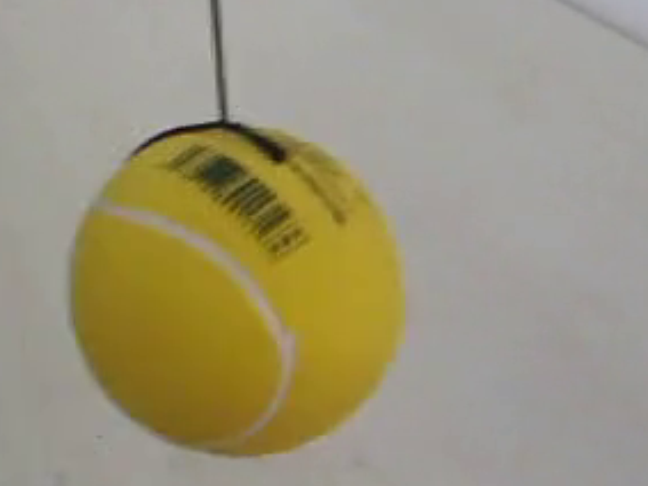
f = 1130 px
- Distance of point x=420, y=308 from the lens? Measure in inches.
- Roughly 17in
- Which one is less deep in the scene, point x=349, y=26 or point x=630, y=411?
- Point x=630, y=411
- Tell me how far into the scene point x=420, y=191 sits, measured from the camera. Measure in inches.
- Roughly 21in
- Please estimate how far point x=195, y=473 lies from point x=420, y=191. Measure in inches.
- Roughly 8in
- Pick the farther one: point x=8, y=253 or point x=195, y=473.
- Point x=8, y=253
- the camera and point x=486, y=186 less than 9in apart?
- No
